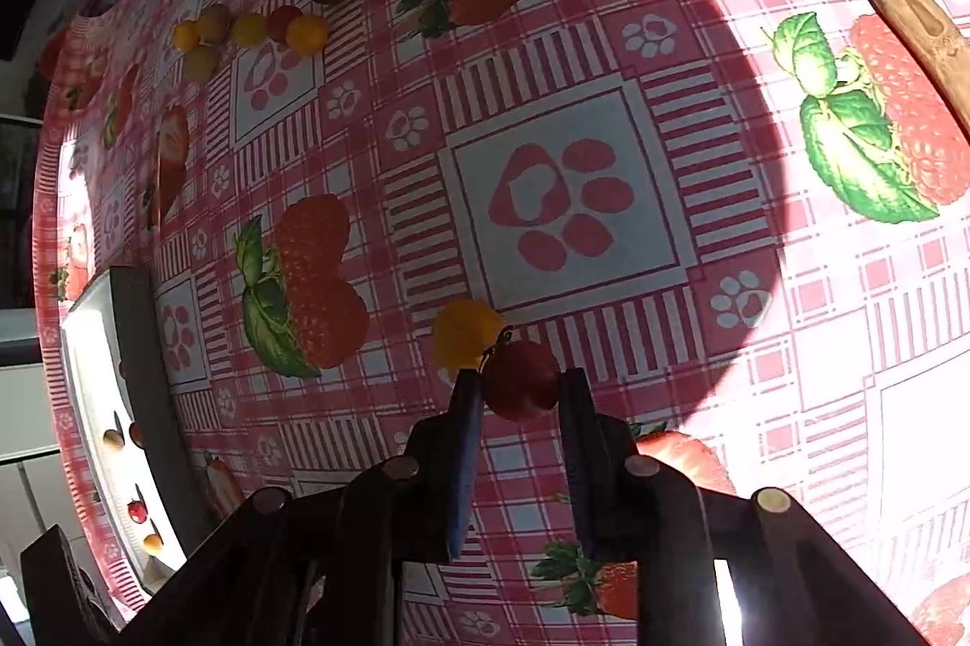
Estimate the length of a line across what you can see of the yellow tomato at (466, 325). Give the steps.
Real span ≈ 2.6 cm
Edges: (438, 367), (483, 302)
Span in pixels = sqrt((483 - 438)^2 + (367 - 302)^2) = 79 px
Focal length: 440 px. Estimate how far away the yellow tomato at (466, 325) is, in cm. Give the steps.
Distance = focal length * real span / span in pixels = 440 * 2.6 / 79 = 14.5 cm
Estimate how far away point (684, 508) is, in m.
0.064
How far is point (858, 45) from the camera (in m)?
0.107
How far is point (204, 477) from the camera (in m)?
0.215
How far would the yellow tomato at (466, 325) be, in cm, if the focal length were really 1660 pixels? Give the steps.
Distance = focal length * real span / span in pixels = 1660 * 2.6 / 79 = 54.6 cm
